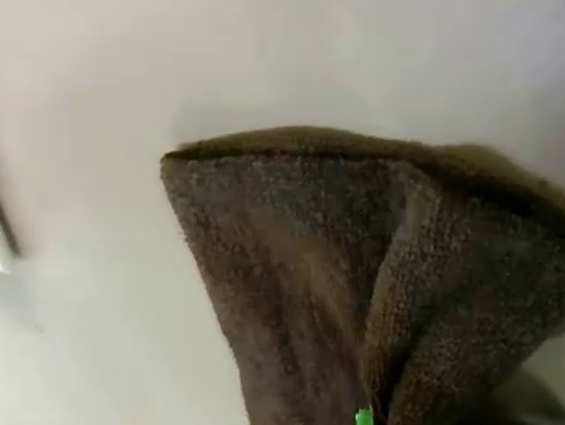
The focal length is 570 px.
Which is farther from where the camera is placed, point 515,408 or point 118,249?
point 118,249

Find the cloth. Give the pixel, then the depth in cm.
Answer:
(391, 280), 12.8 cm

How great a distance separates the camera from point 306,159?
14.3 centimetres

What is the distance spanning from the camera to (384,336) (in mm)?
129

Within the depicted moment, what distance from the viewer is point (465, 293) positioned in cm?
12.1

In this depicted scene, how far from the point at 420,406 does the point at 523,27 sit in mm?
88

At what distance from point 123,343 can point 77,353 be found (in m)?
0.050

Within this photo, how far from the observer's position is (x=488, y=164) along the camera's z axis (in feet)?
0.425

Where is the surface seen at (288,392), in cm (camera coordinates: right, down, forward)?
(0.2, 5.7, 17.6)

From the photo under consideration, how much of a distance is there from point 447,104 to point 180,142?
88 millimetres

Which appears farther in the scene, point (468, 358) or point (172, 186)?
point (172, 186)

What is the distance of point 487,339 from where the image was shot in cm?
11.9

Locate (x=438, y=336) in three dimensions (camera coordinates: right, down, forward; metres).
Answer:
(0.035, 0.027, 0.123)

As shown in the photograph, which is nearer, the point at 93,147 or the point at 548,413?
the point at 548,413

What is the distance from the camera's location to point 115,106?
19.2cm

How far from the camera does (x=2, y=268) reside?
0.851 ft

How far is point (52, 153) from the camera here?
0.224 metres

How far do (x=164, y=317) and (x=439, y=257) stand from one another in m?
0.137
